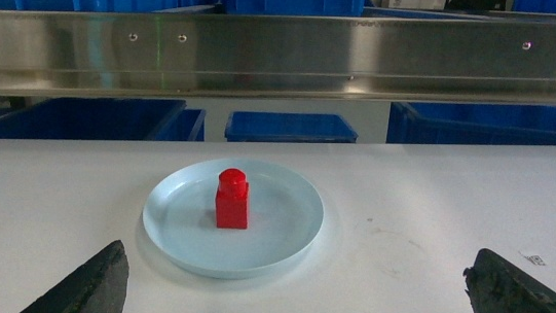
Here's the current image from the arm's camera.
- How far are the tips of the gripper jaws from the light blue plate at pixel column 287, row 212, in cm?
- roughly 33.9 centimetres
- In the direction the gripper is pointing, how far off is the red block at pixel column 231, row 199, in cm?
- roughly 24.9 centimetres
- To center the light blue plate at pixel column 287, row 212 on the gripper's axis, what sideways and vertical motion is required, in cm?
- 2.1 centimetres to the right, then 19.3 centimetres down
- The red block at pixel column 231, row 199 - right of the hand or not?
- no
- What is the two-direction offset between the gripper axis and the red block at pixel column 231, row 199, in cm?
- 3.6 centimetres to the left, then 15.5 centimetres down
